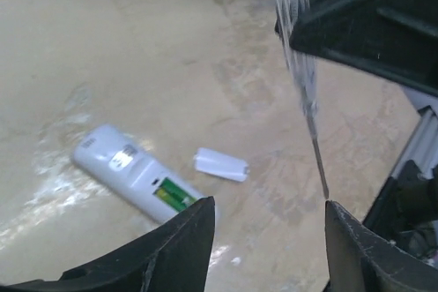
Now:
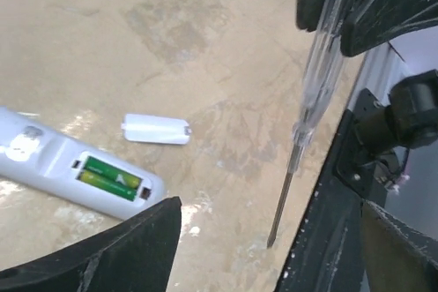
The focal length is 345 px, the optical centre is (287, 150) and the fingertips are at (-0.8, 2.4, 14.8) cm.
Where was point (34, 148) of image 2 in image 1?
[128, 163]
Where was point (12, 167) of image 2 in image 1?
[109, 174]
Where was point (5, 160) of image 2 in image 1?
[106, 168]
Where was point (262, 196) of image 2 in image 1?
[300, 242]
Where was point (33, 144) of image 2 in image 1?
[128, 159]
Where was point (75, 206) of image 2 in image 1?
[145, 216]
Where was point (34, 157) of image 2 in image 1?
[127, 170]
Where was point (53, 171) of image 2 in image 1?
[137, 184]
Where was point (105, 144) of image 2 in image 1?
[179, 169]
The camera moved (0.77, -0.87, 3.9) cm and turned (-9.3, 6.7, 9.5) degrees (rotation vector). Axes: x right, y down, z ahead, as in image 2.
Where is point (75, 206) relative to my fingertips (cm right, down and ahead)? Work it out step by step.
Same point in image 1: (145, 216)
Lens distortion: small, but the point shifts too little to triangulate reliably
Depth ≈ 26.8 cm
Right of the camera ≈ -16.7 cm
Down from the camera ≈ 4.4 cm
From the fingertips = (right, down, depth) - fingertips = (-16.7, 4.4, 26.8) - (-0.8, 2.4, 14.8) = (-15.9, 2.0, 12.0) cm
Between the fingers? no
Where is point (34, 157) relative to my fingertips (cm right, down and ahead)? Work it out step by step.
Same point in image 1: (127, 170)
Lens distortion: small
With the camera's turn undone = (127, 170) rotated by (9.3, -6.7, -9.5) degrees = (77, 145)
Parallax in x = 77 - 34 = 43 px
Pixels from centre = 77 - 287 = -210 px
Depth = (focal length * move right - pixels from centre * move ahead) / parallax = (345 * 0.77 - (-210) * 3.9) / 43 = (265.65 - (-819)) / 43 = 1084.65 / 43 = 25.2 cm
Right of the camera ≈ -18.8 cm
Down from the camera ≈ 0.5 cm
From the fingertips = (right, down, depth) - fingertips = (-18.8, 0.5, 25.2) - (-0.8, 2.4, 14.8) = (-18.0, -1.9, 10.4) cm
Between the fingers? no
